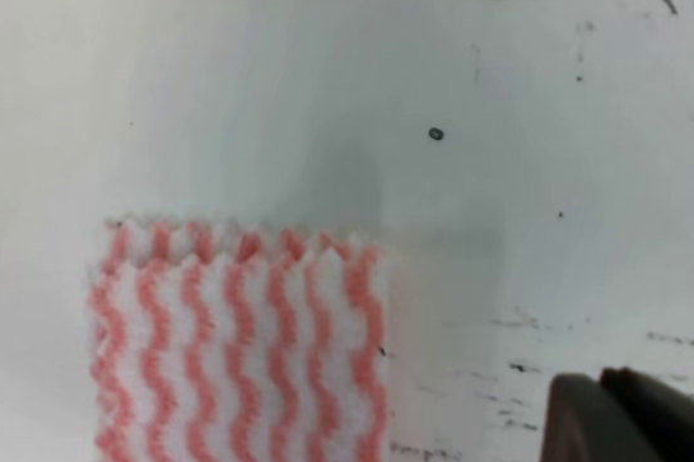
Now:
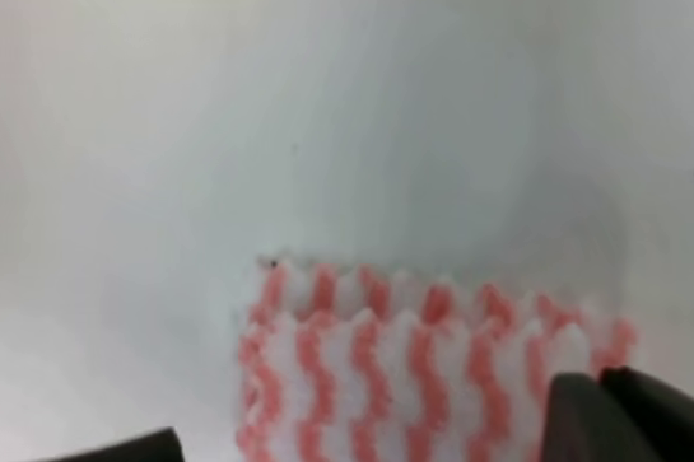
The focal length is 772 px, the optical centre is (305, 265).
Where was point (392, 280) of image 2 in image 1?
[214, 231]
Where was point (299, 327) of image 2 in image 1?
[139, 273]
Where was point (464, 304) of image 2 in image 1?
[268, 246]
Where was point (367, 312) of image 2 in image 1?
[192, 257]
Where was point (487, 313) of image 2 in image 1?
[283, 251]
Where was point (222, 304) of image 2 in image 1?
[76, 260]
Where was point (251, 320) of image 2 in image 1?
[100, 271]
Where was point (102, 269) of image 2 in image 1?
out of view
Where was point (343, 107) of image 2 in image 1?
[166, 94]
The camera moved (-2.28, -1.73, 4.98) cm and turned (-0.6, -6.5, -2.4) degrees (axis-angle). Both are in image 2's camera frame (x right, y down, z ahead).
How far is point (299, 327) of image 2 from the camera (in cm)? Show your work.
Same point in image 1: (139, 273)
Lens distortion: small
With the camera's turn undone = (139, 273) rotated by (0.6, 6.5, 2.4) degrees = (229, 260)
Parallax in x = 229 − 299 = -70 px
Pixels from centre = 229 − 305 = -76 px
Depth = (focal length × move right − pixels from centre × move ahead) ÷ parallax = (772 × (-2.28) − (-76) × 4.98) ÷ (-70) = (-1760.16 − (-378.48)) ÷ (-70) = -1381.68 ÷ (-70) = 19.7 cm
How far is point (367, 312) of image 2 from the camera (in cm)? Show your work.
Same point in image 1: (192, 257)
Lens distortion: small
With the camera's turn undone = (192, 257) rotated by (0.6, 6.5, 2.4) degrees = (281, 246)
Parallax in x = 281 − 367 = -86 px
Pixels from centre = 281 − 305 = -24 px
Depth = (focal length × move right − pixels from centre × move ahead) ÷ parallax = (772 × (-2.28) − (-24) × 4.98) ÷ (-86) = (-1760.16 − (-119.52)) ÷ (-86) = -1640.64 ÷ (-86) = 19.1 cm
